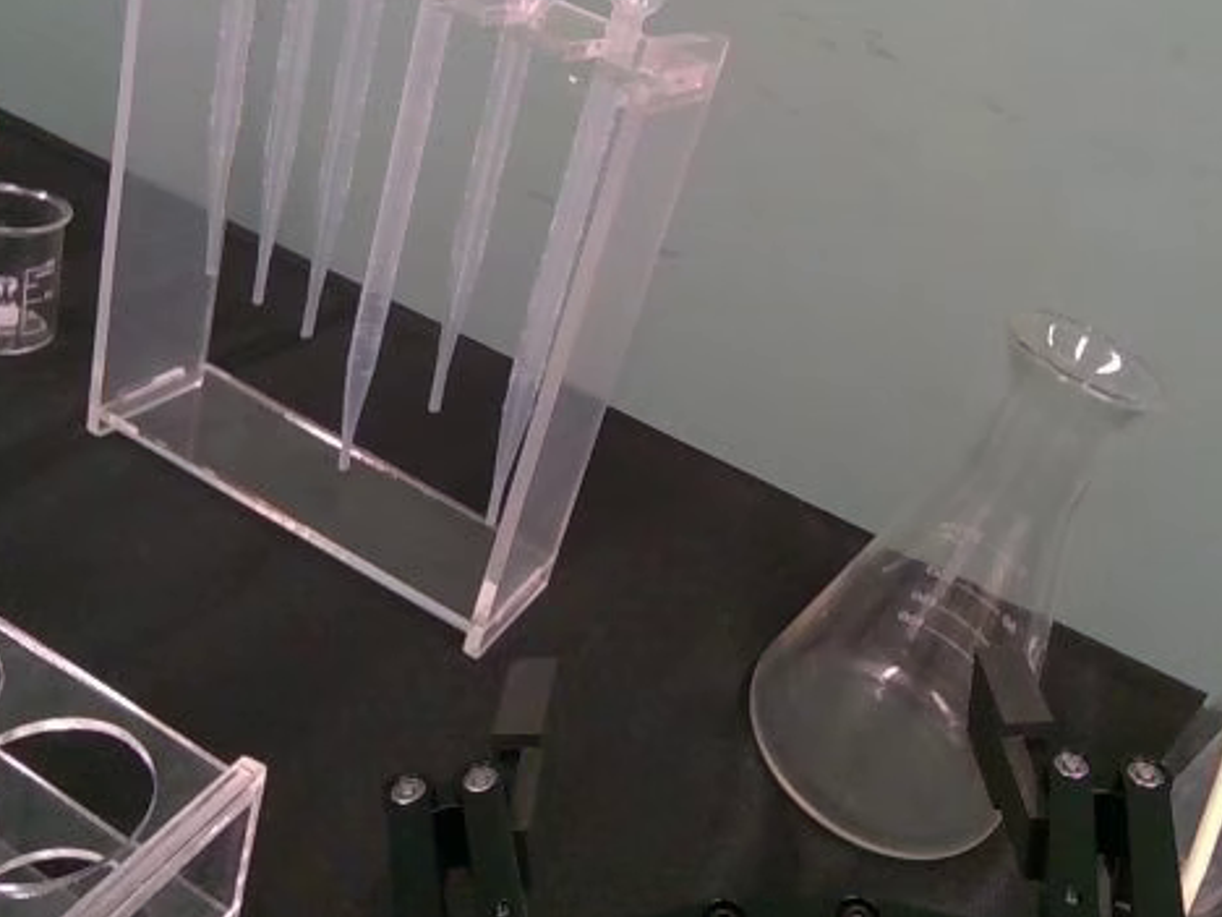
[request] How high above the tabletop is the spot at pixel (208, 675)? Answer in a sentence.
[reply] It's 0.0 centimeters up.
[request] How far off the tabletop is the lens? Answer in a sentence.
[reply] It's 23.1 centimeters up.
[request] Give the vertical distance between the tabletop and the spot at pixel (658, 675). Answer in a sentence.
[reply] It's 0.0 centimeters up.
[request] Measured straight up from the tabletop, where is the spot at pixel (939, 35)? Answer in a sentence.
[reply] It's 16.6 centimeters up.
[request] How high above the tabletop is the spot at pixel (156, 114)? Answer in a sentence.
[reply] It's 11.1 centimeters up.
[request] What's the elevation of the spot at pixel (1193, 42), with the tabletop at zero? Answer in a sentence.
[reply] Its height is 21.1 centimeters.
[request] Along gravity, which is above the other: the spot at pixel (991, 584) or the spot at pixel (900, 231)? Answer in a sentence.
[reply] It's the spot at pixel (991, 584).
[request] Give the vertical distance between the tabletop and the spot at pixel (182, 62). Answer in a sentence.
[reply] It's 12.7 centimeters up.
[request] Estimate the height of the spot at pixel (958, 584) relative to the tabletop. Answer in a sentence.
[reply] It's 7.5 centimeters up.
